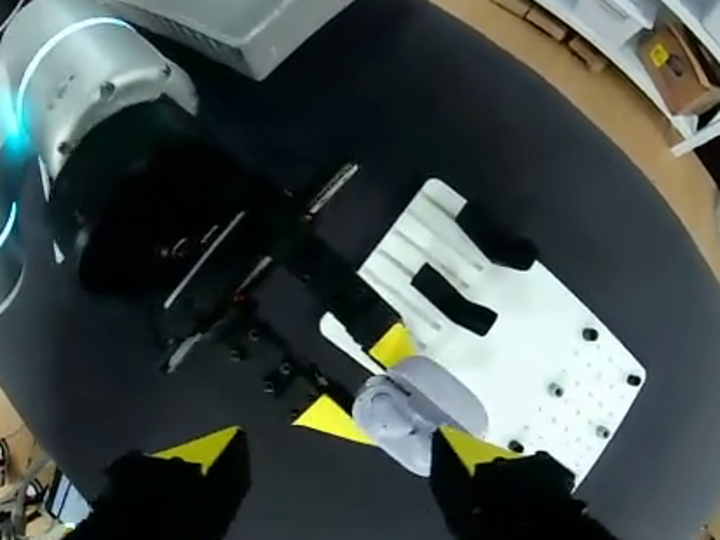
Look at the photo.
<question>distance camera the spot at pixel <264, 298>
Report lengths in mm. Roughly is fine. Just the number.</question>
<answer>289</answer>
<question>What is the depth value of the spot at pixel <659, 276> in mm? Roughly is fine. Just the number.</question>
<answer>301</answer>
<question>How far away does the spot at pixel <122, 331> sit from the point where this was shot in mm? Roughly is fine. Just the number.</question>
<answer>283</answer>
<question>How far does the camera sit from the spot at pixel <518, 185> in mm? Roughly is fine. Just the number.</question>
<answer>308</answer>
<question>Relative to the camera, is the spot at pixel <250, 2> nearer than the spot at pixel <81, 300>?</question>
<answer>nope</answer>
